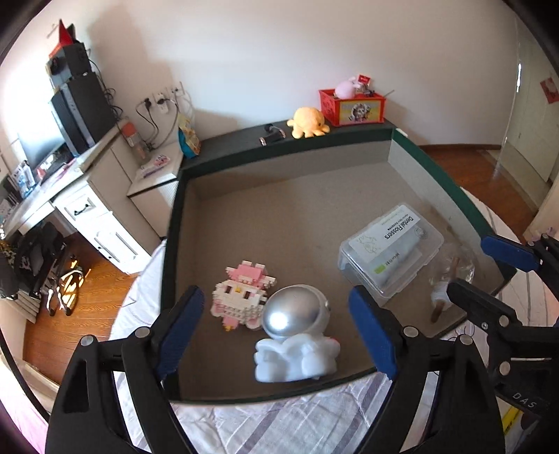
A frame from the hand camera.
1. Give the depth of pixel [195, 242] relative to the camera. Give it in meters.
0.209 meters
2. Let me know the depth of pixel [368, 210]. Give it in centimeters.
22.0 centimeters
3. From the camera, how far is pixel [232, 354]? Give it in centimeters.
14.5 centimeters
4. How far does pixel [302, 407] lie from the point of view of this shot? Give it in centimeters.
11.8 centimeters
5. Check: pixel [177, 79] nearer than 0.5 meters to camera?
no
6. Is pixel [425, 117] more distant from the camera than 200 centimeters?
no
